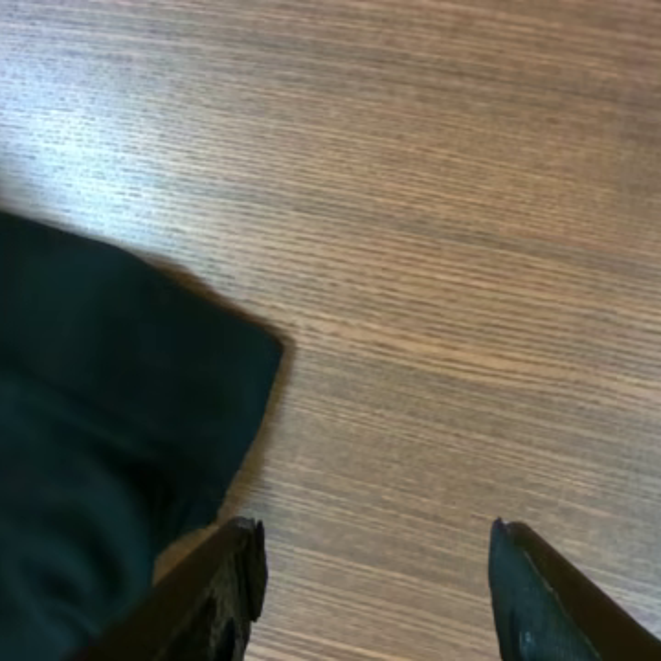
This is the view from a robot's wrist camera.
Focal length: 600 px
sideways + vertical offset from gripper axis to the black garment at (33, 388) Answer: Go 15 cm left and 6 cm down.
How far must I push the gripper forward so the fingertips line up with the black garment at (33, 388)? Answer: Around 14 cm to go.
